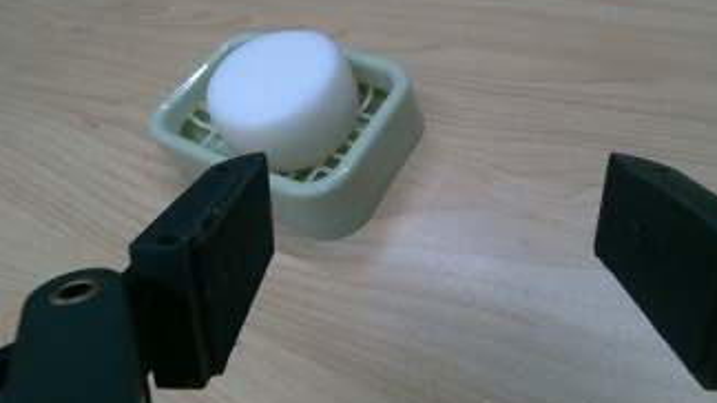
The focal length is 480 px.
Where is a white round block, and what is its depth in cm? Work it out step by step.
Location: (282, 94)
Opposite edges: (235, 148), (337, 46)
Apparent span = √((337 - 235)² + (148 - 46)²) = 144 px
True span ≈ 6.3 cm
Distance from the camera = focal length × true span / apparent span = 480 × 6.3 / 144 = 21.0 cm
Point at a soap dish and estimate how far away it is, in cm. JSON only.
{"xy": [370, 184], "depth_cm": 21.0}
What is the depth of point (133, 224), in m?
0.244
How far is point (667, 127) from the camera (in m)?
0.216
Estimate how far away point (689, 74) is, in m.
0.232
